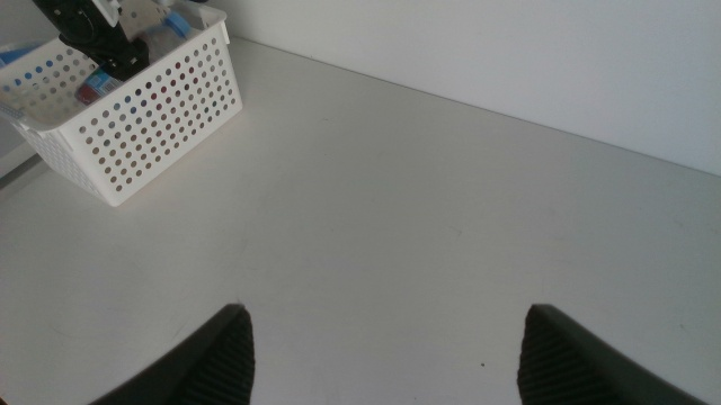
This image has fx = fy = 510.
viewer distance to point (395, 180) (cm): 64
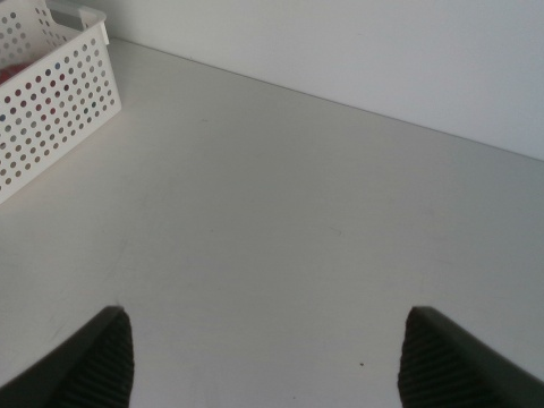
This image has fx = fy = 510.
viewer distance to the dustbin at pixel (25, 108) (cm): 60
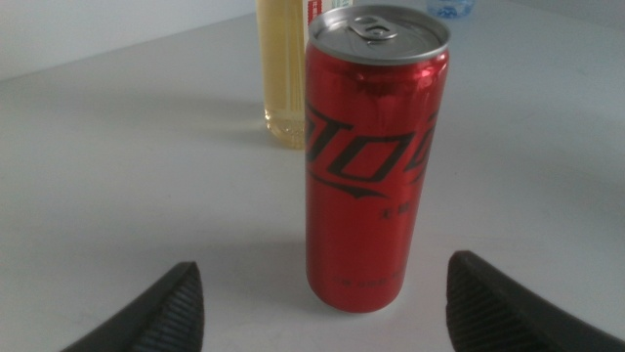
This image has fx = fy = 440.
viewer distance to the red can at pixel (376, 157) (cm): 17
